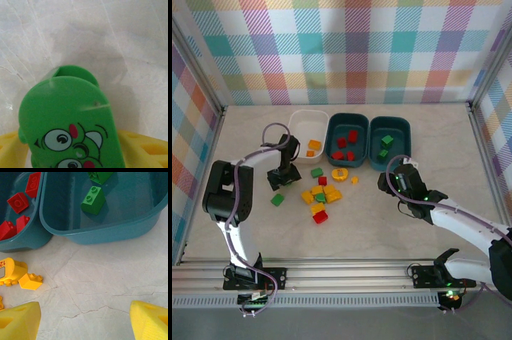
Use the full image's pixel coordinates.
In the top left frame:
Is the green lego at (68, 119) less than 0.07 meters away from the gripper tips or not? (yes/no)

Yes

